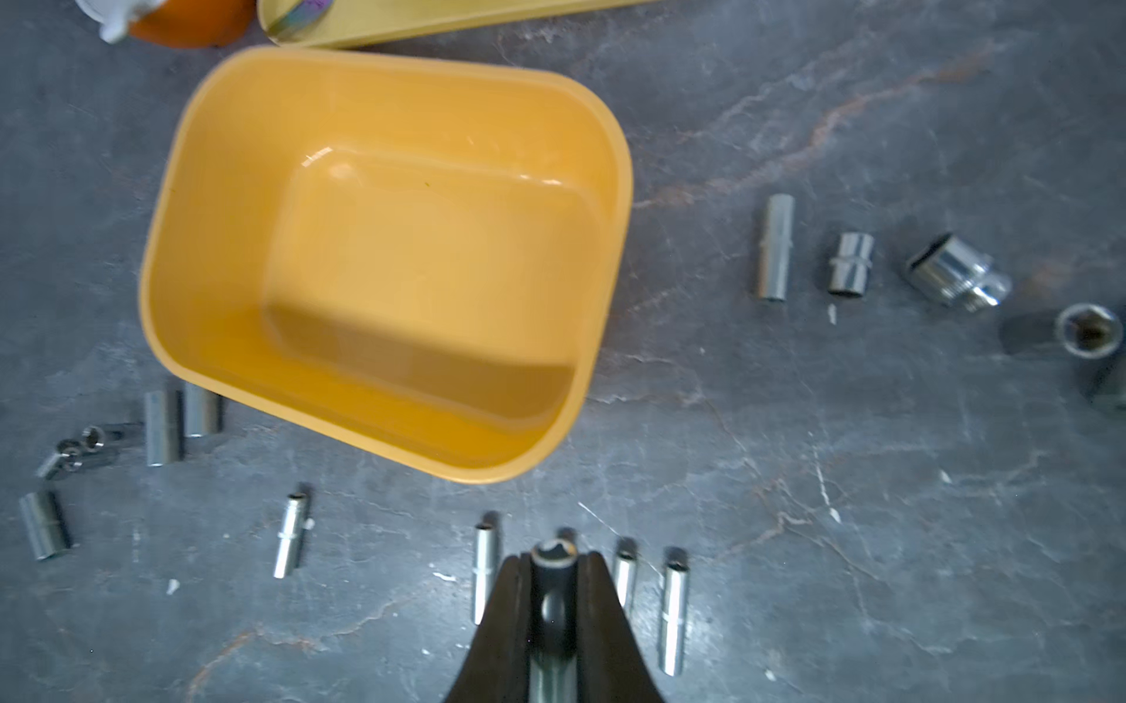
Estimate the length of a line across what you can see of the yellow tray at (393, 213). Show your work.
Actual size: about 16.4 cm
Opposite edges: (336, 437), (432, 60)
Size in the image = sqrt((432 - 336)^2 + (437 - 60)^2) = 389 px
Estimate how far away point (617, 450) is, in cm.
21.2
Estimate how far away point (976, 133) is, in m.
0.19
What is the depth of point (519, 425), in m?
0.22
